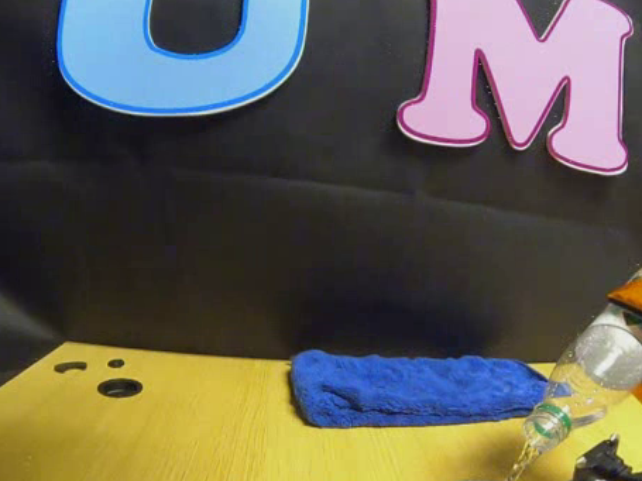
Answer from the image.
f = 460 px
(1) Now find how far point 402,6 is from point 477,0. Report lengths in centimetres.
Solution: Around 10.2 cm.
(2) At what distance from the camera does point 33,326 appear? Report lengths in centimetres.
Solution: Around 55.2 cm.
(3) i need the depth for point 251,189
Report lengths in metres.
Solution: Around 0.520 m.
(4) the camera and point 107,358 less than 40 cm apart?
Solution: No.
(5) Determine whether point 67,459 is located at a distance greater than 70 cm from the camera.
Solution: No.
